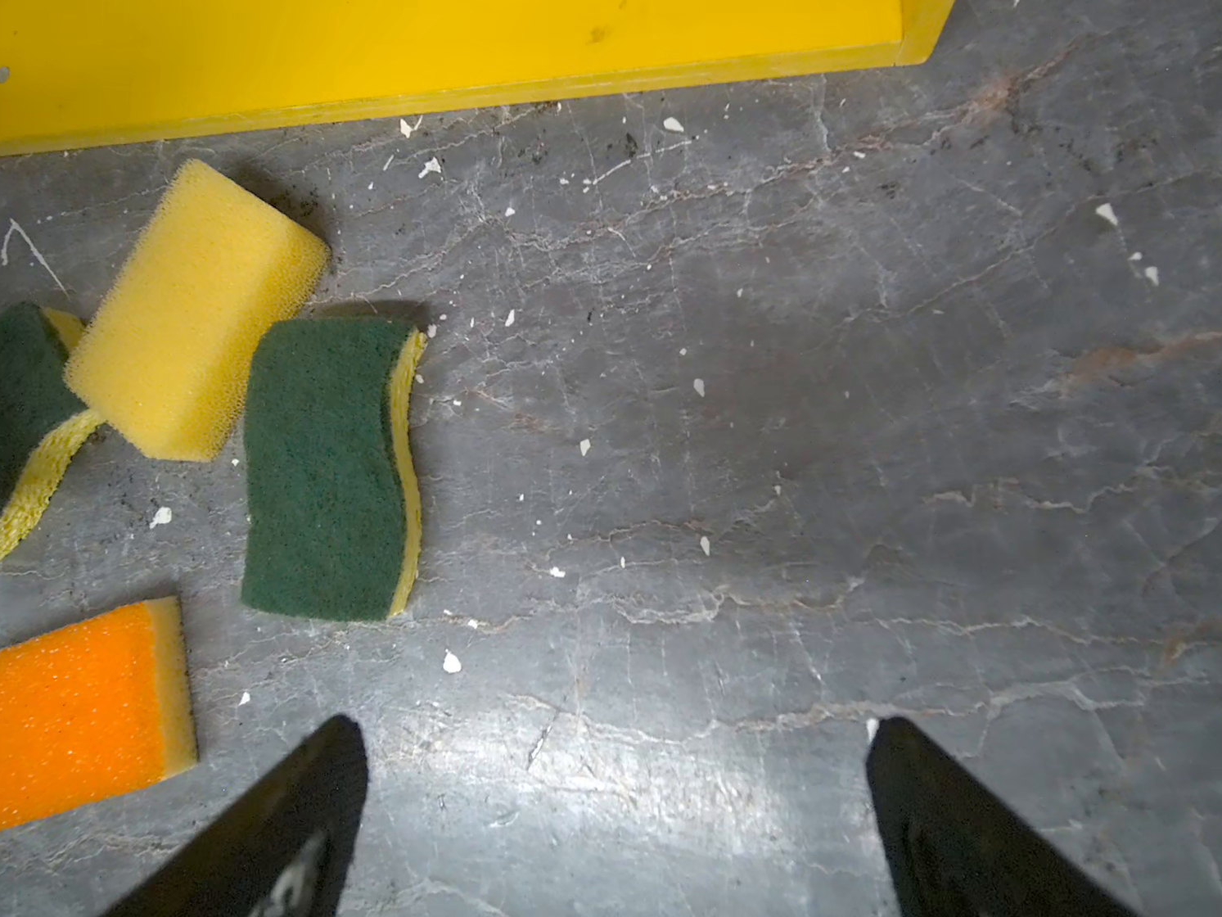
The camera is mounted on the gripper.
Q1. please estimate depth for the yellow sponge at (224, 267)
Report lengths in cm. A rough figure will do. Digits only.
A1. 24

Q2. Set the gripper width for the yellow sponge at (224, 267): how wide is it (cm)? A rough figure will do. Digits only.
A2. 7

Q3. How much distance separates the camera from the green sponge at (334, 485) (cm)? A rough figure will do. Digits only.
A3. 21

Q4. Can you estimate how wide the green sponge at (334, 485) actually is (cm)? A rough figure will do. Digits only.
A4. 7

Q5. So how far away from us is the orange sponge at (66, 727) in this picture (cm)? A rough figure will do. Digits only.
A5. 23

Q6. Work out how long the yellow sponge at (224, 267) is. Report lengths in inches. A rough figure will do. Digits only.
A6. 4

